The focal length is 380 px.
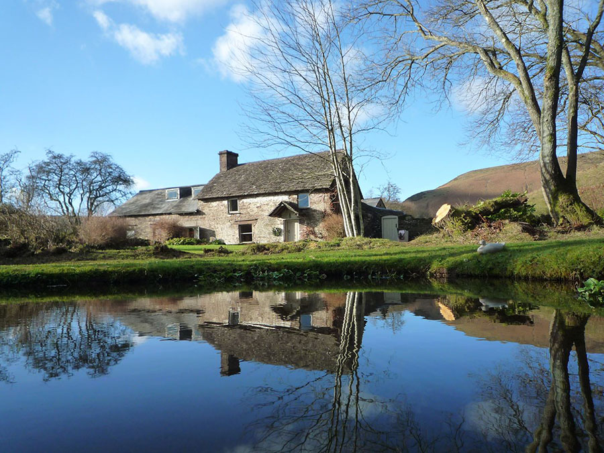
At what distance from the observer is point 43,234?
54.2 feet

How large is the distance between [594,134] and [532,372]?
65.1 ft

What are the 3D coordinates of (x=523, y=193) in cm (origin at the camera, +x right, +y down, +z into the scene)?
(850, -126, 1459)

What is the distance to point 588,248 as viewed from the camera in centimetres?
703

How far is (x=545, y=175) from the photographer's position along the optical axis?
1208cm

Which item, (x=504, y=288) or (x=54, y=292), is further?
(x=54, y=292)

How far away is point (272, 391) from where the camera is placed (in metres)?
2.41

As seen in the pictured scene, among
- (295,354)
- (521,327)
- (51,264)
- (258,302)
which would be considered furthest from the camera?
(51,264)

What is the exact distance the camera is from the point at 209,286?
8.85 m

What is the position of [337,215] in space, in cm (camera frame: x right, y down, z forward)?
(215, -65, 2312)

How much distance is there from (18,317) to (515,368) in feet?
19.7

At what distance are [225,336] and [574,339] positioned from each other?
3.17 metres

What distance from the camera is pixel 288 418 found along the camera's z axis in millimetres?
2053

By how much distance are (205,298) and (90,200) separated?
139 feet

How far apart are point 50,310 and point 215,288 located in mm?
3238

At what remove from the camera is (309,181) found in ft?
81.7

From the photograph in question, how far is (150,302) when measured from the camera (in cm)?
639

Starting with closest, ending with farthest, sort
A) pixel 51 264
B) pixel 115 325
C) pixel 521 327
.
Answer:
pixel 521 327 < pixel 115 325 < pixel 51 264

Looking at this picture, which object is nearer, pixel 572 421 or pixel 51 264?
pixel 572 421

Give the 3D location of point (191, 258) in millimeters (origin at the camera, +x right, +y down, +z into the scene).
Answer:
(-4760, 1360, 16359)

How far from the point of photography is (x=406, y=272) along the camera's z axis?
31.1ft

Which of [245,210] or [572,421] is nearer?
[572,421]

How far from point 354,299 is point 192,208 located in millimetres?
26592
